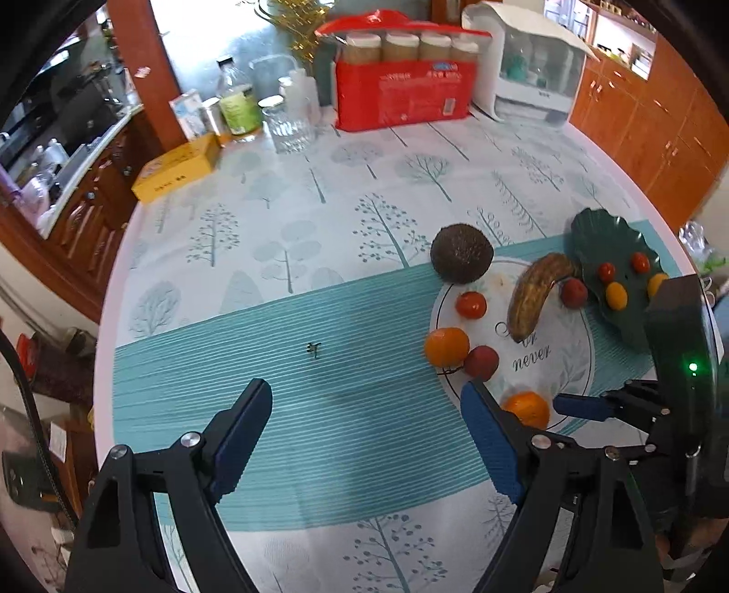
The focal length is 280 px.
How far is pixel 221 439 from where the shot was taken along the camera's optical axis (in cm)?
7.3

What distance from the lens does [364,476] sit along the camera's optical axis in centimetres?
20.7

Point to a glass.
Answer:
(287,123)

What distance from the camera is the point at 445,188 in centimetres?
35.8

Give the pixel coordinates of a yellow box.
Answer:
(178, 171)

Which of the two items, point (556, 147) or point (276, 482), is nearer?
point (276, 482)

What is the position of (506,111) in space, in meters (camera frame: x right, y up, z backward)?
(0.322, 0.442, -0.448)

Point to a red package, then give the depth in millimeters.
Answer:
(401, 96), 385 millimeters

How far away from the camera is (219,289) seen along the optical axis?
301 millimetres

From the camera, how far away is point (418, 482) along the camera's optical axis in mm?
202

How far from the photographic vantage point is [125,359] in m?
0.264

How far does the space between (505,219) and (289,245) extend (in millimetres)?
284

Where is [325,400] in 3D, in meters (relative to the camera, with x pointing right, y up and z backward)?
(-0.033, -0.081, -0.239)

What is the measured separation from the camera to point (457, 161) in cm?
39.1

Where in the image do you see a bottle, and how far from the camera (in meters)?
(237, 105), 0.390 meters

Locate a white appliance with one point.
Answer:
(529, 69)

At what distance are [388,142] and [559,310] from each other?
37.6 cm

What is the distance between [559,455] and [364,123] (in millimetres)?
529

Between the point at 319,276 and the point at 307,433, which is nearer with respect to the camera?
the point at 307,433

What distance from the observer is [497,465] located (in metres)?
0.075

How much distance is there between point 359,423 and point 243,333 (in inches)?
5.87

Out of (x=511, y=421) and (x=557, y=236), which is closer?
(x=511, y=421)
